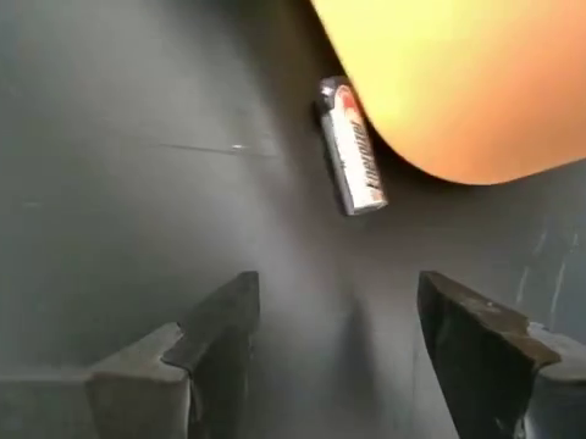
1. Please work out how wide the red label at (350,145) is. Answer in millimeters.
16 millimeters.
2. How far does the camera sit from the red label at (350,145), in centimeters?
13.7 centimeters.
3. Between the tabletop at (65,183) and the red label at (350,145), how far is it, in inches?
3.9 inches.
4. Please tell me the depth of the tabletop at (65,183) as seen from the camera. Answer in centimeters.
13.6 centimeters.
